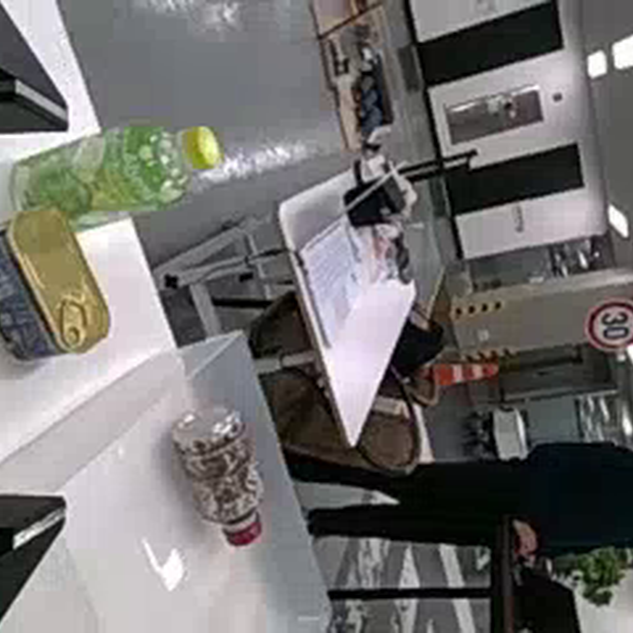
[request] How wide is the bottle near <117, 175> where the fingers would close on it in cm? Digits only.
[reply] 5.7
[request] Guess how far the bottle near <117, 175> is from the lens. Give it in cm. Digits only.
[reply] 38.6
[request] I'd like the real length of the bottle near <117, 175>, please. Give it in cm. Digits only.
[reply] 15.7
